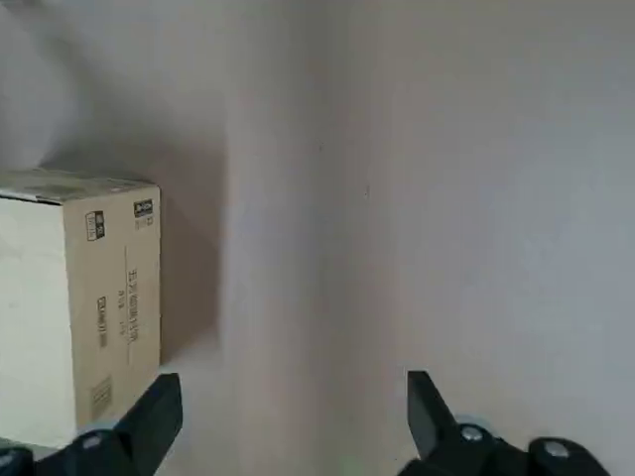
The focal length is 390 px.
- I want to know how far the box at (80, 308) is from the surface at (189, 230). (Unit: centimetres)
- 20.5 centimetres
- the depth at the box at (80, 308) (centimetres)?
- 47.6 centimetres
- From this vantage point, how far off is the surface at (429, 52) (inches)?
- 20.2 inches
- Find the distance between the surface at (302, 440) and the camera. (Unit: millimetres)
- 686 millimetres
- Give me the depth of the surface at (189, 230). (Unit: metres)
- 0.634 metres
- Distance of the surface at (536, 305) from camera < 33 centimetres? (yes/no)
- no
